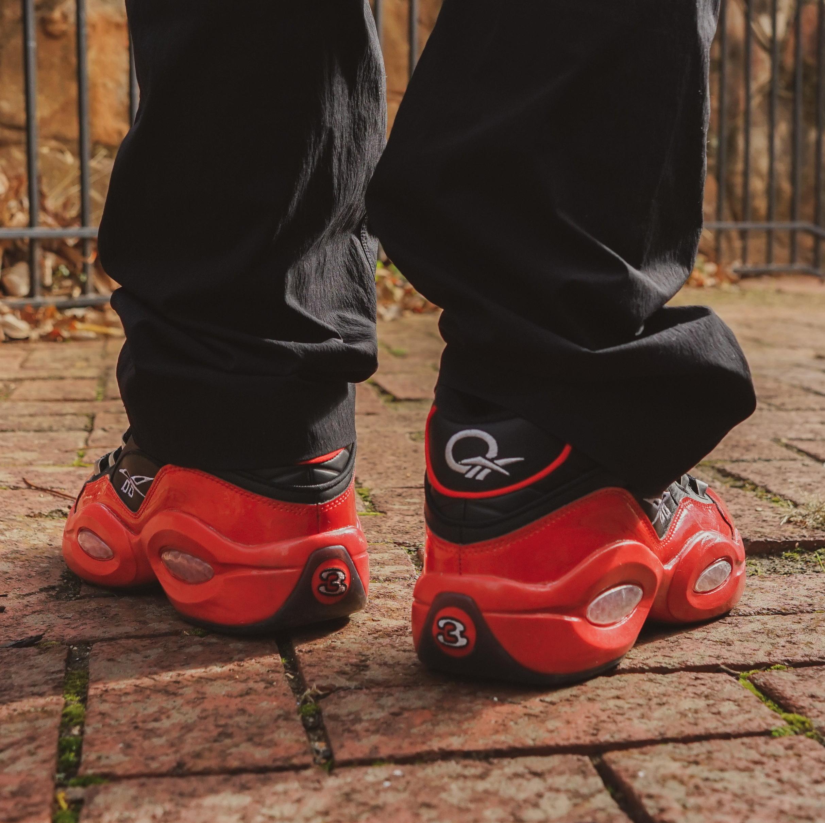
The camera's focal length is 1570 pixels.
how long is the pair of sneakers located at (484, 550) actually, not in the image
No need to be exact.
Maybe 34 centimetres.

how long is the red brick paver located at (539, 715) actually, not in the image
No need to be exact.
Maybe 21 centimetres.

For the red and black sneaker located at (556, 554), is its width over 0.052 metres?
yep

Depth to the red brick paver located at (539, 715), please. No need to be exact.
Roughly 74 centimetres from the viewpoint.

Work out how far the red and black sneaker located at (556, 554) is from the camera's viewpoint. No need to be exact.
Maybe 77 centimetres.

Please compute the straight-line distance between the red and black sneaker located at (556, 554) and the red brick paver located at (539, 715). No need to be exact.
The distance is about 8 centimetres.

